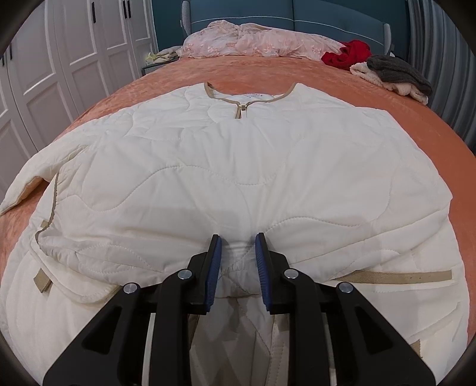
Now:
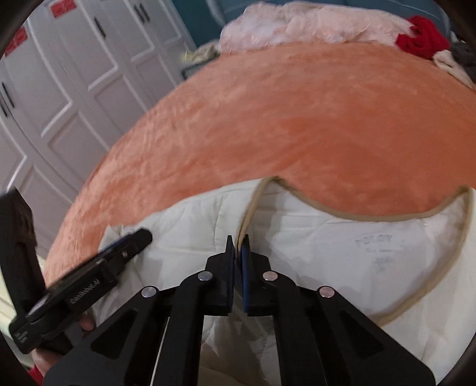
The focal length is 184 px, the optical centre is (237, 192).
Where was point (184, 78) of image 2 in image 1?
[143, 74]
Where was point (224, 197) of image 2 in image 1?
[191, 88]
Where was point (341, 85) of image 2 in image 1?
[253, 73]
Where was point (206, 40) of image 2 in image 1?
[168, 46]
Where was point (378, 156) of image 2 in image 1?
[256, 88]
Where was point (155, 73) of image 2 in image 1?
[122, 66]
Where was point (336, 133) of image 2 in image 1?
[239, 85]
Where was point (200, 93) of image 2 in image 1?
[167, 76]
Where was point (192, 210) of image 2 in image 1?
[177, 92]
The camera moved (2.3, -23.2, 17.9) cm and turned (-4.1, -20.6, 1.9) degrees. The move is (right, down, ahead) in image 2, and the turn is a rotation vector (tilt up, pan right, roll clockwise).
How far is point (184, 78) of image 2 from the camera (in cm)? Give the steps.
Same point in image 1: (143, 74)
Lens distortion: too large to triangulate
Estimated depth: about 135.3 cm
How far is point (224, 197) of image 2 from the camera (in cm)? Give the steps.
Same point in image 1: (191, 88)
Lens distortion: too large to triangulate
Estimated depth: about 13.2 cm
